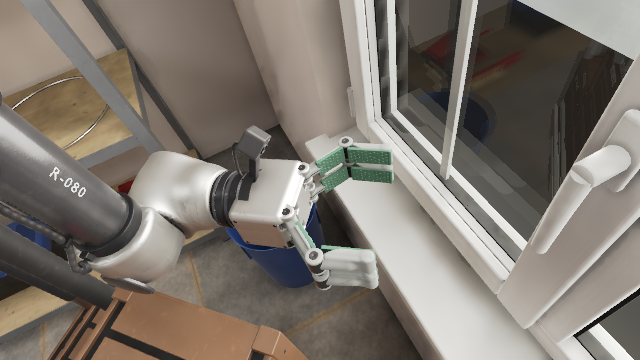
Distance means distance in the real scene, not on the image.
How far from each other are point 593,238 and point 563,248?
0.050 meters

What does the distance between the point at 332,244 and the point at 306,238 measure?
45.74 inches

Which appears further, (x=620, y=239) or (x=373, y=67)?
(x=373, y=67)

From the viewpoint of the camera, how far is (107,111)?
3.704 ft

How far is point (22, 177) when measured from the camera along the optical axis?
245 mm

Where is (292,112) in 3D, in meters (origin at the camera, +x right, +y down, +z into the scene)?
(-0.099, -0.243, 1.320)

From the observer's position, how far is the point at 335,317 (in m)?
1.292

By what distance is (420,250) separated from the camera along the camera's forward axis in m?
0.718

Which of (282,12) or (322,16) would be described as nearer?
(322,16)

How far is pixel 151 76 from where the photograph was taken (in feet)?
4.838

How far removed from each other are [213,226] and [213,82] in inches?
53.18

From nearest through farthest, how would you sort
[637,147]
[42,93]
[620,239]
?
[637,147] < [620,239] < [42,93]

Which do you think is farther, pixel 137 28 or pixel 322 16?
pixel 137 28

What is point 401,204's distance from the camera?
787 mm

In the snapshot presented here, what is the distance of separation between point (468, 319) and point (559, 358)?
134 mm

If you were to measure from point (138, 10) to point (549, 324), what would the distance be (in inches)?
58.21

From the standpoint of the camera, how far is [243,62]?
1605 mm

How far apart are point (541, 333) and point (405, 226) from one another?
0.288 meters

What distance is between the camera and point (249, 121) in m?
1.840

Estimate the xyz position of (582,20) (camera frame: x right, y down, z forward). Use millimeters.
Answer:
(1460, -887, 2039)

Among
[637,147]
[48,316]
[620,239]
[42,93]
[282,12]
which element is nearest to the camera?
[637,147]

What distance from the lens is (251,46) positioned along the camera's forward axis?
5.040 feet

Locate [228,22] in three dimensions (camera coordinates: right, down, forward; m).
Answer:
(-0.364, -0.626, 1.458)
